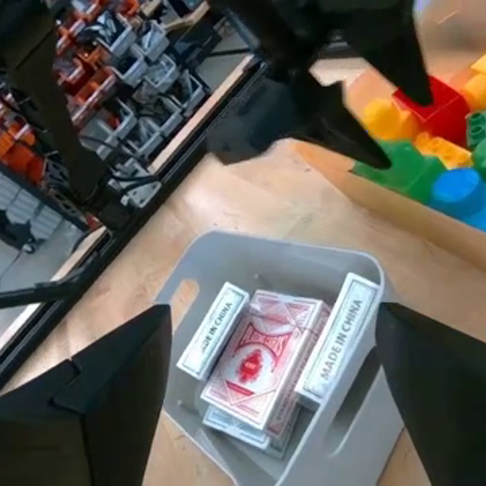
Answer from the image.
How far ahead of the fingertips, along the gripper's axis, is the playing cards at [262, 343]? Give it in inches. Digits only.
Answer: 6.4
In camera terms, does the TCP go up or down to point at the playing cards at [262, 343]?
Answer: down
